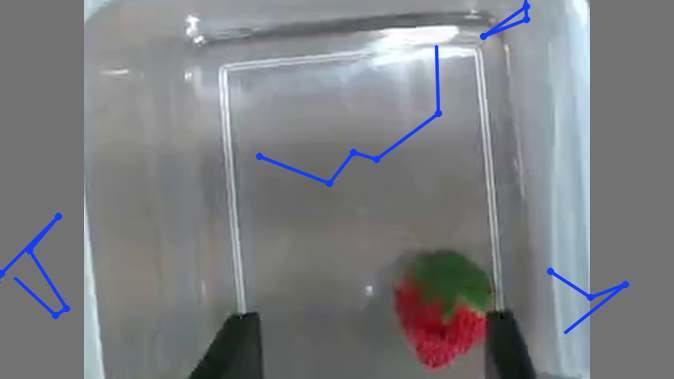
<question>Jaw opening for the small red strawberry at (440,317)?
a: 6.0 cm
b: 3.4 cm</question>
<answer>b</answer>
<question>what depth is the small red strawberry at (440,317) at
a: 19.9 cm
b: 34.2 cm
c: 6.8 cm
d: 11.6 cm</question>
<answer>a</answer>
